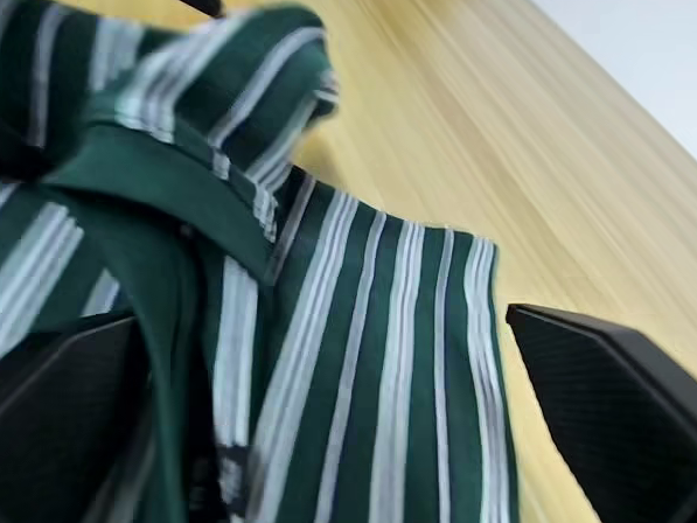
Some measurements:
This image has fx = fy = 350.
(1) Compute the depth of point (543, 392) in camera coordinates. Report lengths in m. Roughly is fine.
Solution: 0.08 meters.
(2) Where along the depth axis is point (288, 502), counting from the camera? Report lengths in m. Roughly is fine.
Solution: Somewhere near 0.09 meters.
(3) From this vantage point, how far off is point (220, 58)? Report lengths in m. Roughly is fine.
Solution: About 0.11 meters.
(4) what is distance of point (528, 190) to the camera
Report lengths in m. Roughly is fine.
Solution: 0.26 meters, roughly.
(5) I want to know how far point (256, 255) is from the camera. Report lengths in m. Roughly is fine.
Solution: It's 0.12 meters away.
(6) Q: distance between point (256, 255) and point (543, 392)? Report lengths in m. Roughly is fine.
Solution: I get 0.09 meters.
(7) Distance, point (528, 190) to point (487, 438)? Report lengths in m. Roughly is fine.
Solution: Just about 0.19 meters.
